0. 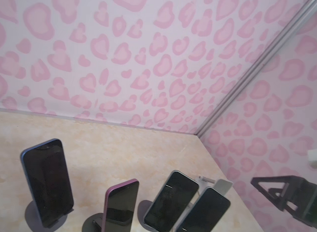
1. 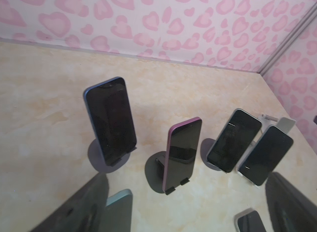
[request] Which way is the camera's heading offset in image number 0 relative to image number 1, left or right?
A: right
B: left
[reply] A
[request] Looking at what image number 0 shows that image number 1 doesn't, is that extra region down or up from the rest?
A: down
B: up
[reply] B
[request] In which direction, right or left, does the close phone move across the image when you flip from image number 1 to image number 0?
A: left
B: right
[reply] A
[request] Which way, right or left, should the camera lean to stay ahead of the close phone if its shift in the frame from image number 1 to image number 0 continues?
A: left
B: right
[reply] A
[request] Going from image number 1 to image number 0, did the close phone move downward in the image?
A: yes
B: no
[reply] A
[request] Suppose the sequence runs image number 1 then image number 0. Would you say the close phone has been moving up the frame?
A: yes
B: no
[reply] B
